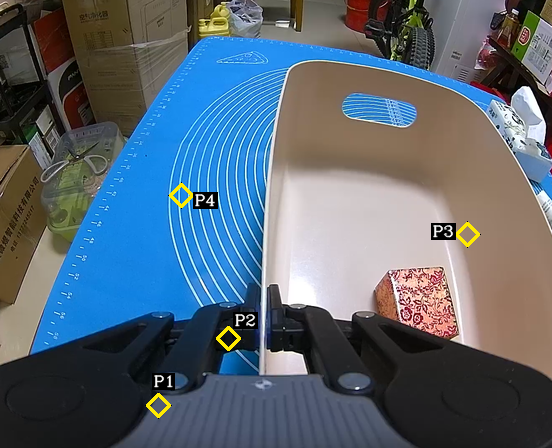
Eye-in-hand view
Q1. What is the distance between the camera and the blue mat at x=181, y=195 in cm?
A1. 30.3

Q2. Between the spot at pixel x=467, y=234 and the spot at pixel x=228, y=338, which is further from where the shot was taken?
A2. spot at pixel x=467, y=234

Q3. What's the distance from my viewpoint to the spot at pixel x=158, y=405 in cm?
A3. 5.0

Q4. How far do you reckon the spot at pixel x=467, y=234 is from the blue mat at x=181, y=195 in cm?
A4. 29.3

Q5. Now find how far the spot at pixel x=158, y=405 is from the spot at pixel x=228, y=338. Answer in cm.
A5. 4.4

